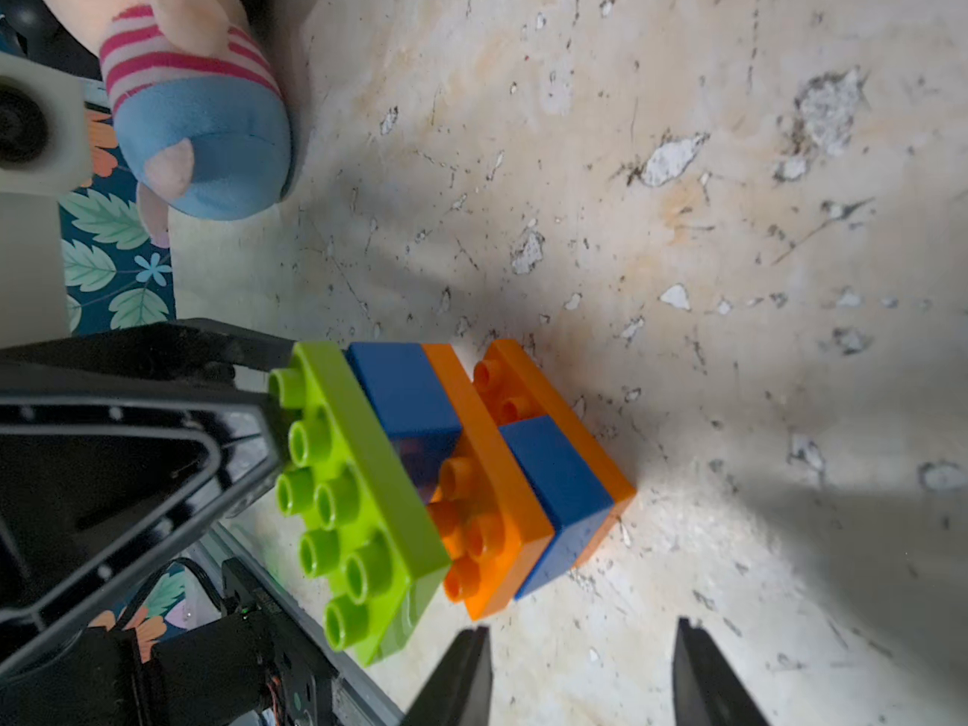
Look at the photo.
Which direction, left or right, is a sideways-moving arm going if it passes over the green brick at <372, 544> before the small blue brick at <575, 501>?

right

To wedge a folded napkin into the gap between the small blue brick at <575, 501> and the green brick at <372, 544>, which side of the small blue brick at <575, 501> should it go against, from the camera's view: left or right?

left

